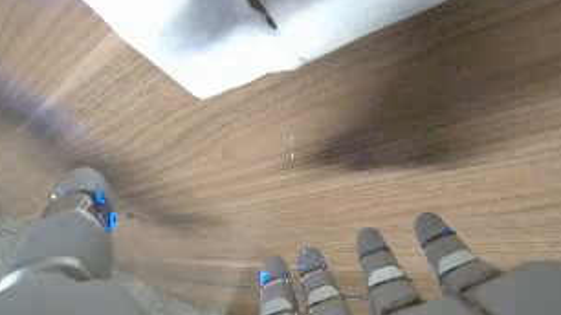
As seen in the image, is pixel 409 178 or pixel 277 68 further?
pixel 409 178

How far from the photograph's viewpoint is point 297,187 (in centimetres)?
29.2

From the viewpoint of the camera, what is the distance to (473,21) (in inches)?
5.94

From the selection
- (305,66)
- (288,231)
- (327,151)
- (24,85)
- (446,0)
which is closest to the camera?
(446,0)

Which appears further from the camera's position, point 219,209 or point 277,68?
point 219,209

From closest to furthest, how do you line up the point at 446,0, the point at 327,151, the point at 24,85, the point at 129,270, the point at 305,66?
the point at 446,0 < the point at 305,66 < the point at 327,151 < the point at 24,85 < the point at 129,270

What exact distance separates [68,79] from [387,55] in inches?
8.47

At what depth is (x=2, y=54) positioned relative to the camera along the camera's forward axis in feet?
0.936

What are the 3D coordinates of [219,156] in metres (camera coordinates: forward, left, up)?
(0.295, 0.044, -0.001)

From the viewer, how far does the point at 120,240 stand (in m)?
0.659

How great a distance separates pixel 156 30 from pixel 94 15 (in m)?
0.046

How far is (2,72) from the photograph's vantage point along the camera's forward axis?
30.8 cm

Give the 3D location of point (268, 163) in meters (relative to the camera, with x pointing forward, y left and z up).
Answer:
(0.278, 0.008, -0.006)

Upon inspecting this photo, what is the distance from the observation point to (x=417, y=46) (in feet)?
0.549

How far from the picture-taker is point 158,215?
463 millimetres

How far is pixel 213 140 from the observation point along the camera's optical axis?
0.280 meters

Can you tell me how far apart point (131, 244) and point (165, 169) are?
0.364 meters

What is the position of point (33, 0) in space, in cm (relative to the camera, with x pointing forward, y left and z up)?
(22.8, 13.0, 7.4)

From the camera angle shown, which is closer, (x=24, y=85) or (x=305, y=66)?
(x=305, y=66)

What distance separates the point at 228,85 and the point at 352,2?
8.9 cm

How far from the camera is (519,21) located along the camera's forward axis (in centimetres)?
14.6

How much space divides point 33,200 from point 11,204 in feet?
0.410
